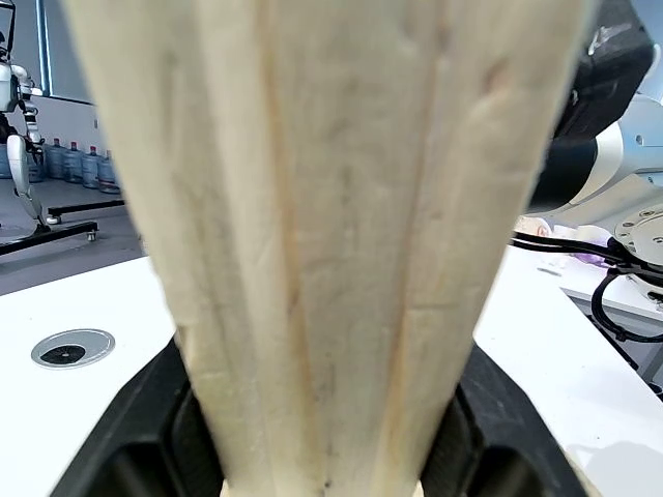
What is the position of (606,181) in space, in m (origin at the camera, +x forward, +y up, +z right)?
(0.158, 0.045, 0.138)

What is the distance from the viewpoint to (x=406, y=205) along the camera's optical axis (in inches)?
1.60

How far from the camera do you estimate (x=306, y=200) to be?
0.040 meters

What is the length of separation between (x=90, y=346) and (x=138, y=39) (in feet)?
1.060

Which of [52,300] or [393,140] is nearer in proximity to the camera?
[393,140]

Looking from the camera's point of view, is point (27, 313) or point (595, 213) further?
point (27, 313)

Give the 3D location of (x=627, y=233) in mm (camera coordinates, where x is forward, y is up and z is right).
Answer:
(207, 25, 196)

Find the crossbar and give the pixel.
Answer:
(333, 259)

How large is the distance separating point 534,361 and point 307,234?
46.4 centimetres

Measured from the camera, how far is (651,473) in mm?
266

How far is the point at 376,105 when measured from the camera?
0.037 meters

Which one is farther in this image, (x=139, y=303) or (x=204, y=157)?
(x=139, y=303)

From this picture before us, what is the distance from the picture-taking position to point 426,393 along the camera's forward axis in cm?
5.5

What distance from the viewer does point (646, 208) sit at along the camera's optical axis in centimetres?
19.3

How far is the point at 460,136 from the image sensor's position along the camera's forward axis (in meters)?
0.038

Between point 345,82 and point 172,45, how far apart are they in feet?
0.063

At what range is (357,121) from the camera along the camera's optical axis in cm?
3.7
